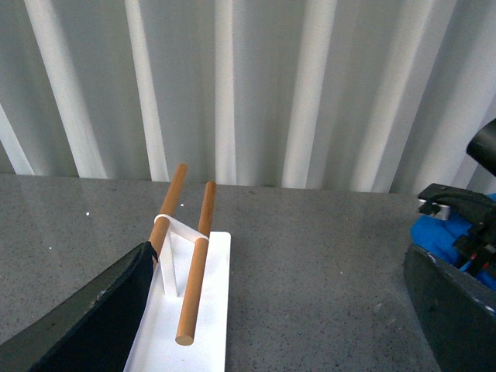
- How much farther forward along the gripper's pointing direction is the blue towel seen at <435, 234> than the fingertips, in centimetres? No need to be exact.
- 24 centimetres
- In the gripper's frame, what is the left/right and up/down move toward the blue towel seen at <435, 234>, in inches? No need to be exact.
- right: 9 inches and down: 7 inches
